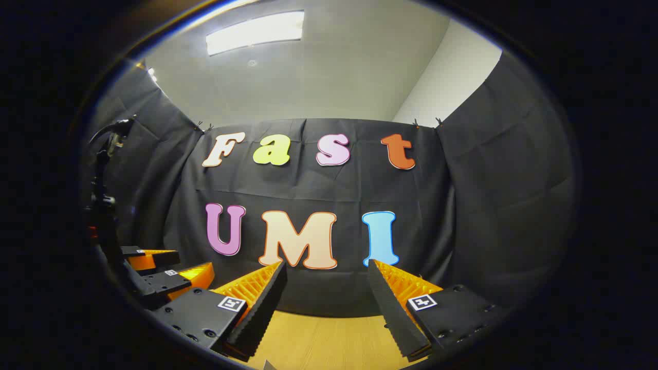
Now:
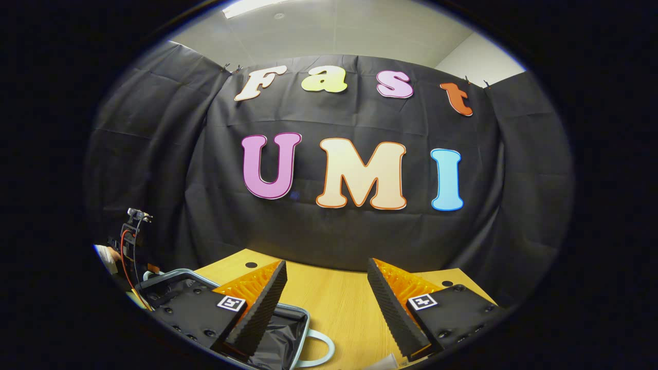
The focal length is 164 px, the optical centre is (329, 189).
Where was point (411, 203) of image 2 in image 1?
[342, 263]
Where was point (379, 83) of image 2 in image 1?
[319, 151]
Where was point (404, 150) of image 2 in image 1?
[335, 218]
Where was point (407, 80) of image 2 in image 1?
[346, 143]
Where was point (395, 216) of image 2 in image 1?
[327, 273]
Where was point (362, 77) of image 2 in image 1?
[305, 145]
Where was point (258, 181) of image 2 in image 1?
[217, 240]
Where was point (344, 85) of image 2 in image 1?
[287, 157]
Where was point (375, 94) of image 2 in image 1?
[314, 163]
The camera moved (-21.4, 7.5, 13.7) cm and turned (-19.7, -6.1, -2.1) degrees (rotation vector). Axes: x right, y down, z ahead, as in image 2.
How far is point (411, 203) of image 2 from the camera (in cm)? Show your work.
In image 1: (342, 263)
Lens distortion: too large to triangulate
Depth ≈ 62.1 cm
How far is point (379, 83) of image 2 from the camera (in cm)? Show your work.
In image 1: (319, 151)
Lens distortion: too large to triangulate
Depth ≈ 65.7 cm
